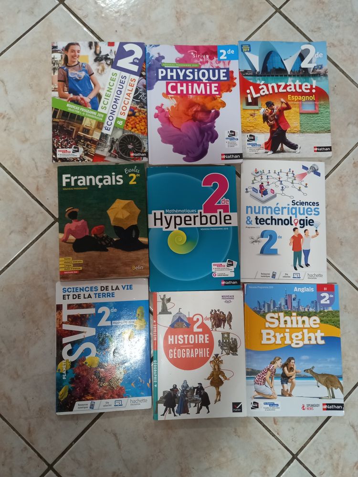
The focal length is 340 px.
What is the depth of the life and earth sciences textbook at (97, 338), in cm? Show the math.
Endpoints: (103, 280), (103, 412)
Real size ≈ 28.2 cm
Size in pixels = 412 − 280 = 132 px
Distance from the camera = focal length × real size ÷ size in pixels = 340 × 28.2 ÷ 132 = 72.6 cm
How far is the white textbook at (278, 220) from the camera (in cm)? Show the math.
Endpoints: (283, 159), (283, 282)
Real size ≈ 27.9 cm
Size in pixels = 282 − 159 = 123 px
Distance from the camera = focal length × real size ÷ size in pixels = 340 × 27.9 ÷ 123 = 77.1 cm
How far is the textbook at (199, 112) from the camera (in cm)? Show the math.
Endpoints: (193, 45), (193, 164)
Real size ≈ 27.4 cm
Size in pixels = 164 − 45 = 119 px
Distance from the camera = focal length × real size ÷ size in pixels = 340 × 27.4 ÷ 119 = 78.3 cm
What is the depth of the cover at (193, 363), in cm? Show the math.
Endpoints: (199, 291), (199, 418)
Real size ≈ 27.6 cm
Size in pixels = 418 − 291 = 127 px
Distance from the camera = focal length × real size ÷ size in pixels = 340 × 27.6 ÷ 127 = 73.9 cm
